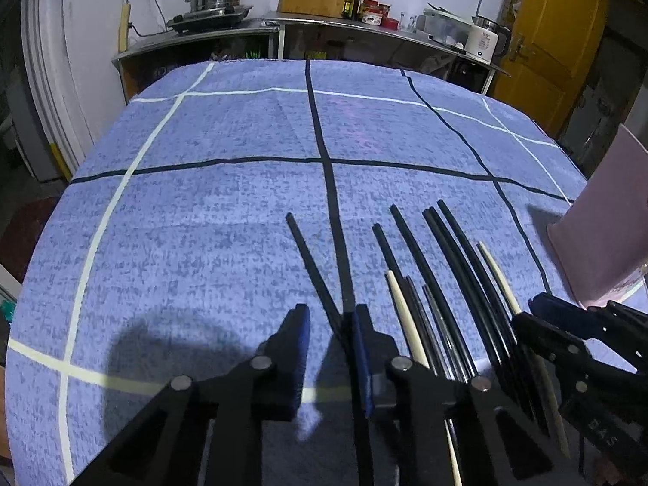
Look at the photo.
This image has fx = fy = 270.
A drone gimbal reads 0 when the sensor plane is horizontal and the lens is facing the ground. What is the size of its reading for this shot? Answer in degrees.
36
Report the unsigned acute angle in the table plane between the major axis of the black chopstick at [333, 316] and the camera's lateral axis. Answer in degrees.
68
